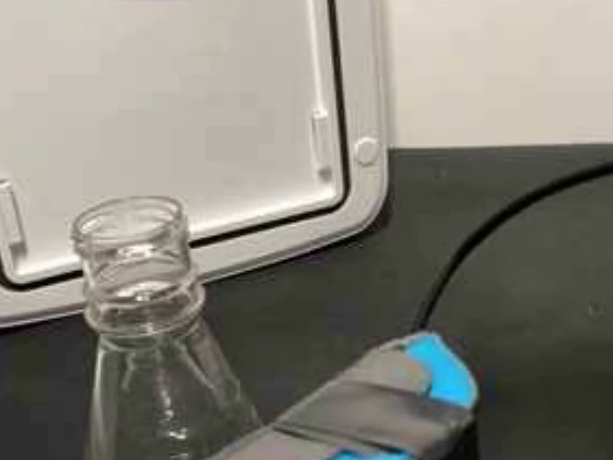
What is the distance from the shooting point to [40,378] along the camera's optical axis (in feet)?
1.537

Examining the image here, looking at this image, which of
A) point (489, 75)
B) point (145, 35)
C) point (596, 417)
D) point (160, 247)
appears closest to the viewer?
point (160, 247)

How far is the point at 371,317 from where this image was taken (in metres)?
0.490

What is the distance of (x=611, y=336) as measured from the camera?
1.475 ft

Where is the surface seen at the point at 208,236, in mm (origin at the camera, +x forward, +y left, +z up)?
(543, 55, -4)

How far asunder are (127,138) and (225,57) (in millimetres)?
68

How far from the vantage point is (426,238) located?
57.1cm

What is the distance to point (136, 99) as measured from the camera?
51.1 cm

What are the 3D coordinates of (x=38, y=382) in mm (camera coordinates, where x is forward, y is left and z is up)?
(466, 130, -74)

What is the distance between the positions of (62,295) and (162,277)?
0.234 metres

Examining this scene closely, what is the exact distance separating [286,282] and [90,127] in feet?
0.439

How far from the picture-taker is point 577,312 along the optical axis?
18.64 inches

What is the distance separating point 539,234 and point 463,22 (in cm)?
17.3

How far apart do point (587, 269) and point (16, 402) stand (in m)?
0.296

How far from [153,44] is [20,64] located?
6.8cm

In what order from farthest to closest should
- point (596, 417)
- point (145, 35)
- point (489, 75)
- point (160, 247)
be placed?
1. point (489, 75)
2. point (145, 35)
3. point (596, 417)
4. point (160, 247)

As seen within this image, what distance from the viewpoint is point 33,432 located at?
0.425m

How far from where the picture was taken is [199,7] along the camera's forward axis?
1.675 feet

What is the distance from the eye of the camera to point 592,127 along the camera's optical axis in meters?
0.675

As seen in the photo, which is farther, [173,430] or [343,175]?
[343,175]

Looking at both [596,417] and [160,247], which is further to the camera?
[596,417]

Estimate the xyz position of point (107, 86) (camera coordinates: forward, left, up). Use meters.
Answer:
(0.503, 0.102, 0.074)

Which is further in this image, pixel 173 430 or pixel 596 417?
pixel 596 417
